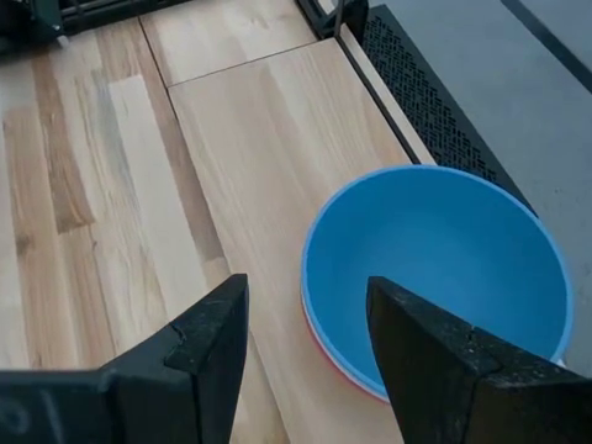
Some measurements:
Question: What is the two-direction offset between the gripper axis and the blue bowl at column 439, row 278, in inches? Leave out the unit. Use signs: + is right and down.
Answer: (4, 3)

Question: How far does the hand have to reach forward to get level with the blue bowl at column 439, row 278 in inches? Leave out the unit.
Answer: 6

